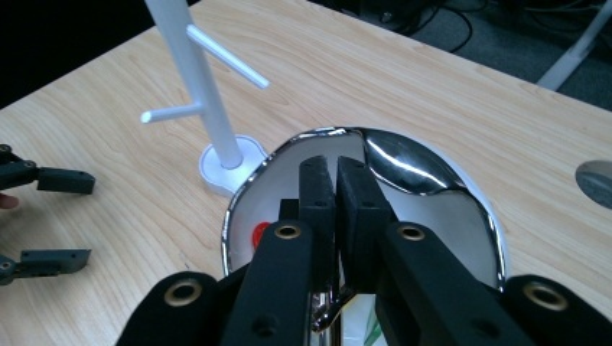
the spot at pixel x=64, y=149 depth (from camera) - 33cm
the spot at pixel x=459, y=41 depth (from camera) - 142cm
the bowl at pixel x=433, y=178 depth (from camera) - 13cm
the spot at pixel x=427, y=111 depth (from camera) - 31cm
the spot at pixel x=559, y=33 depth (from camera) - 138cm
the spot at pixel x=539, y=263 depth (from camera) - 22cm
